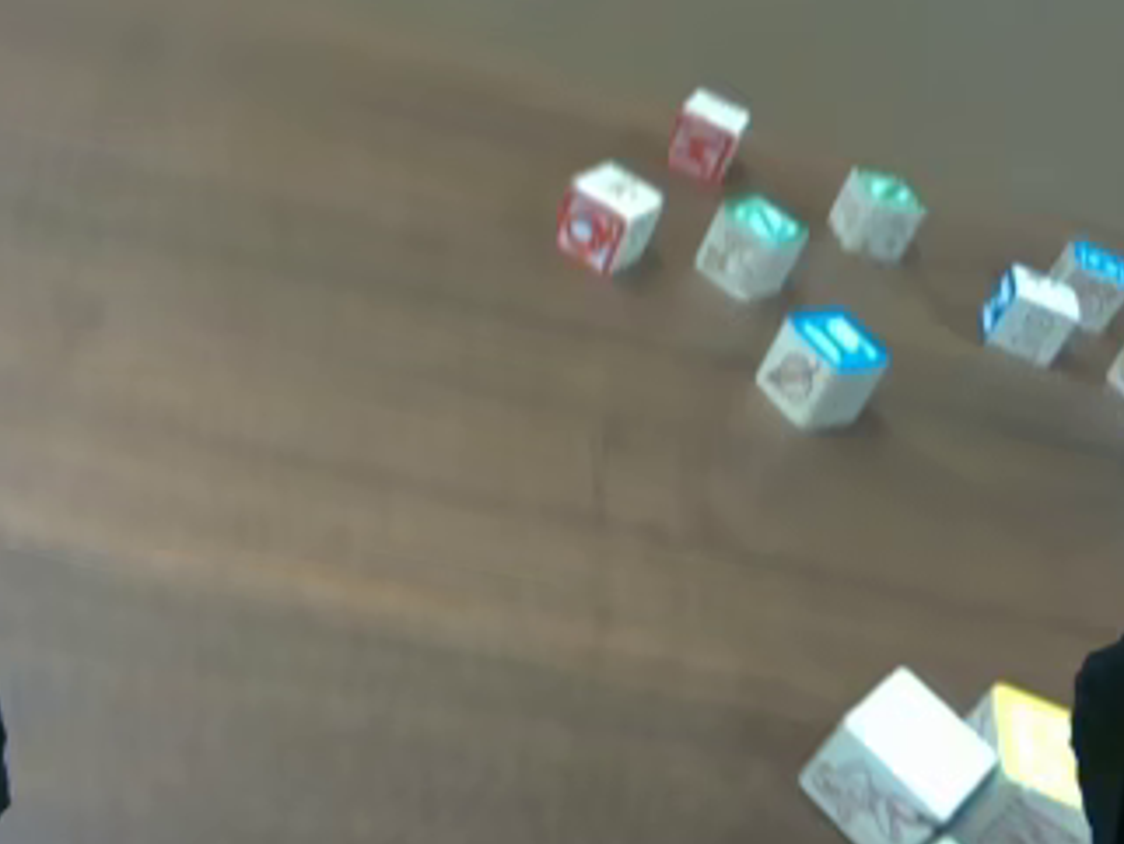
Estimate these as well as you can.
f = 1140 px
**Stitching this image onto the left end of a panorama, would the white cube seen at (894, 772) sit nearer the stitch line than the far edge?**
yes

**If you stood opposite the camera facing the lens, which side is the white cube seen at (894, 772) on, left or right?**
left

